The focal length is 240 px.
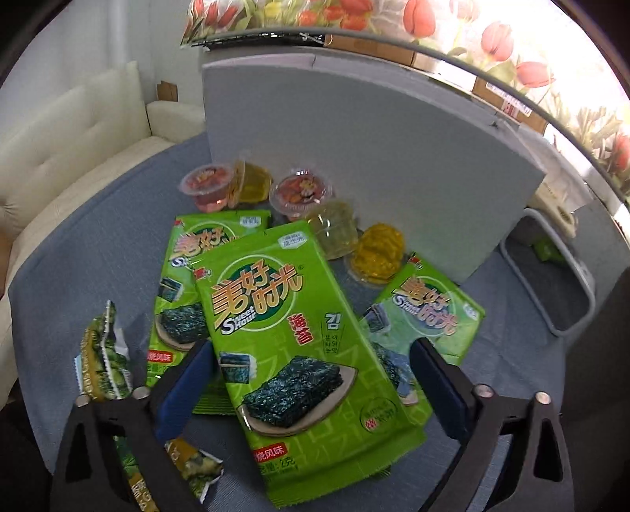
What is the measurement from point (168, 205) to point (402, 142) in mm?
209

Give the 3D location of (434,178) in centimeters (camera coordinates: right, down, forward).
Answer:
(7.9, -6.0, 13.2)

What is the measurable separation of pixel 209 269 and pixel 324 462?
0.375 ft

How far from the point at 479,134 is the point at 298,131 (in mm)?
126

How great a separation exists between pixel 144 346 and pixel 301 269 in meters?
0.114

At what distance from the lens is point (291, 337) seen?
10.7 cm

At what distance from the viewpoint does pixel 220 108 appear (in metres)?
0.177

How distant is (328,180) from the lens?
179 millimetres

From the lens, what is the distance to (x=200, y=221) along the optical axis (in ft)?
0.540

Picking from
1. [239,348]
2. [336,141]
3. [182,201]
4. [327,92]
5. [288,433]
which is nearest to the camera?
[288,433]

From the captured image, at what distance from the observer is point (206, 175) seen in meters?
0.183

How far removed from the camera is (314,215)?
16.4 centimetres

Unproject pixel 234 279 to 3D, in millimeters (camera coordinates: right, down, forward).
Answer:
(-40, 4, 125)

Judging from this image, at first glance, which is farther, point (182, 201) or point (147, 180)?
point (147, 180)

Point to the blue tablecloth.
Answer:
[79, 256]

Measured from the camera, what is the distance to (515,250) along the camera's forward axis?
0.628 feet

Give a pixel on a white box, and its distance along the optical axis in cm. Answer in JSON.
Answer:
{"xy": [354, 150], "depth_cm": 15.0}

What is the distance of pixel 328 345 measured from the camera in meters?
0.105

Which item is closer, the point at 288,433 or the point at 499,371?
the point at 288,433
